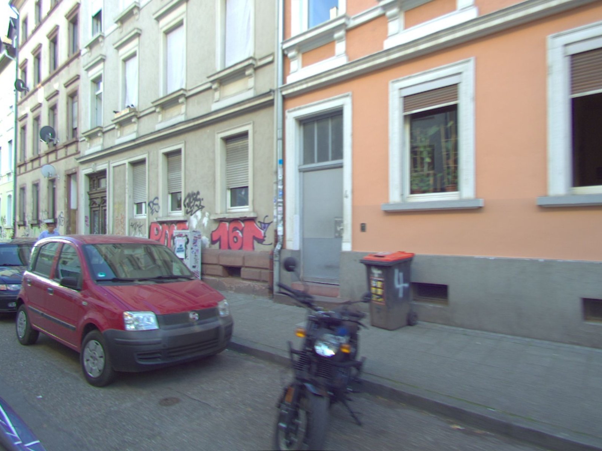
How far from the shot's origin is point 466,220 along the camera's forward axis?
542cm

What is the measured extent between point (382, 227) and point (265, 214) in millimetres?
2813

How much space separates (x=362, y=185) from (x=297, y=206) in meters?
1.60

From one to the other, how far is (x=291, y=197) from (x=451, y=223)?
3222 mm

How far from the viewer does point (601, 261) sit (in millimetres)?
4332

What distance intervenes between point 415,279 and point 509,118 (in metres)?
2.49

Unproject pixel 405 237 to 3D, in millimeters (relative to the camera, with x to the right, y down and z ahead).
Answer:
(1666, 184, 6008)

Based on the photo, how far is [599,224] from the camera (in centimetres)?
445

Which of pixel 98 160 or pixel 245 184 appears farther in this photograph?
pixel 98 160

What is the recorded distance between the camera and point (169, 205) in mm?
11016

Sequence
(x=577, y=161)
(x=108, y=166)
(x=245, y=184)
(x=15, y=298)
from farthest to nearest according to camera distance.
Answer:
(x=108, y=166) > (x=245, y=184) > (x=15, y=298) > (x=577, y=161)

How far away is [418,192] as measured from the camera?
606 centimetres

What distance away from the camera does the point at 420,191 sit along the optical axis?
6.16 meters

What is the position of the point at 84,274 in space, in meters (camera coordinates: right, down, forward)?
(-2.84, 0.63, 4.90)

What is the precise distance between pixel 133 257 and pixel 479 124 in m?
5.35

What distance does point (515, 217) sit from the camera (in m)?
5.00

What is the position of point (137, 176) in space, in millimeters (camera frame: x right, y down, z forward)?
(-5347, -1578, 12262)

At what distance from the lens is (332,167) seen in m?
7.20

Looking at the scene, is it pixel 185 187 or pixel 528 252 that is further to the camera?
pixel 185 187

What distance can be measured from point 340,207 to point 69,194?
14.2m

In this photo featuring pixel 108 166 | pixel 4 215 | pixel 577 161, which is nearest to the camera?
pixel 577 161

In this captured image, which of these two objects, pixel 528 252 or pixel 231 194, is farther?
pixel 231 194

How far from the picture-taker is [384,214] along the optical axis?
246 inches
